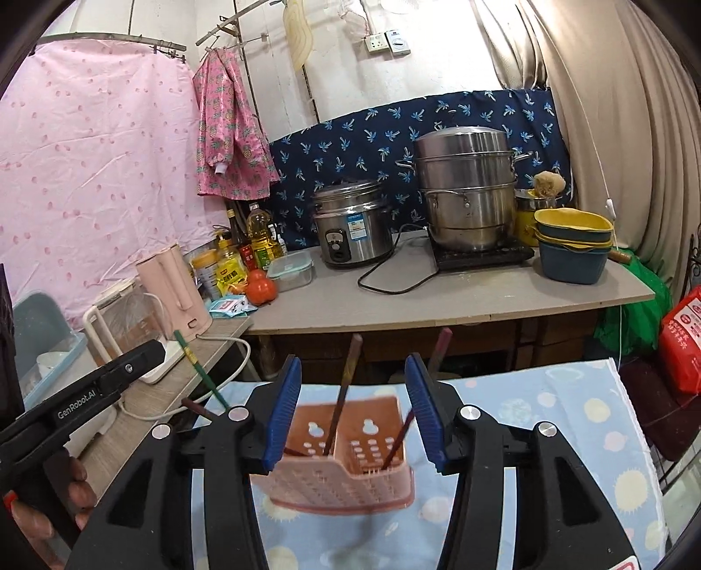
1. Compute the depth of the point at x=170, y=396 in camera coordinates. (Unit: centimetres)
I'd estimate 41.8 centimetres.
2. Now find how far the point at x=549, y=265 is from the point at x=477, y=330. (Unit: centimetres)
24.8 centimetres
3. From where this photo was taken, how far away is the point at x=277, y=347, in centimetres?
Looks like 82.9 centimetres.
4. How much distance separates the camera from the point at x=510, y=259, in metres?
It's about 0.629 metres away.
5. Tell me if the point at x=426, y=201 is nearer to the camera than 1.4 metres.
Yes.
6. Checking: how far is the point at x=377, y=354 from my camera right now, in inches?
Around 28.2 inches.
